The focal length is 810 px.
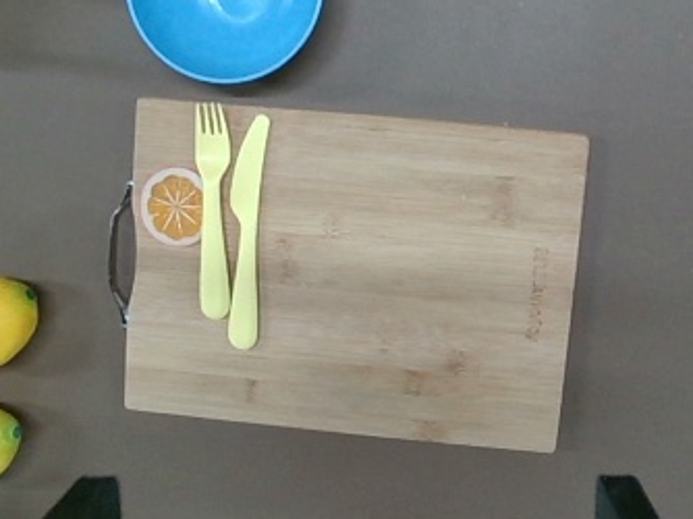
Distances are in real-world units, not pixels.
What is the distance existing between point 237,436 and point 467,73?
0.327 meters

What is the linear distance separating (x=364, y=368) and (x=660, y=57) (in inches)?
12.29

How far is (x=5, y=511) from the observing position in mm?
679

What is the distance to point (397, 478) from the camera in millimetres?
631

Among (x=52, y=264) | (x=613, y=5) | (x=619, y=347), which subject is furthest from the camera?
(x=52, y=264)

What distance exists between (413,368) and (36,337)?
0.294 m

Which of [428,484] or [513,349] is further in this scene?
[428,484]

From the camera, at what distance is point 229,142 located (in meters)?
0.584

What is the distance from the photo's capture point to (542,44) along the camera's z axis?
1.830 feet

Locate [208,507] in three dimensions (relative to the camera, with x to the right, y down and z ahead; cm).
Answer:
(-10.6, 19.2, 65.5)

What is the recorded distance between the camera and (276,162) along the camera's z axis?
58.4 cm

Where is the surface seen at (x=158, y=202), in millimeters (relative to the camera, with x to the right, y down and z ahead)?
(-137, -43, 601)

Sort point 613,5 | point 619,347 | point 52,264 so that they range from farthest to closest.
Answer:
point 52,264 > point 619,347 > point 613,5

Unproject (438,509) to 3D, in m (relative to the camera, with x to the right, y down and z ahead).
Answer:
(0.072, 0.191, 0.631)

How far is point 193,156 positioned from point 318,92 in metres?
0.102

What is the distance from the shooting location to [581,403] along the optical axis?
602mm

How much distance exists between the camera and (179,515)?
66.0 cm

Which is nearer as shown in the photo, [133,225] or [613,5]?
[613,5]

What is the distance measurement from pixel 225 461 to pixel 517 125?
0.341 metres

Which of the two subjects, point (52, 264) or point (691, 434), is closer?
point (691, 434)

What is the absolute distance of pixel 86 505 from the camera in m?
0.145

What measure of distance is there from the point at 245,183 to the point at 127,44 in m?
0.138

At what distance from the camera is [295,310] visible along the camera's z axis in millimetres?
602
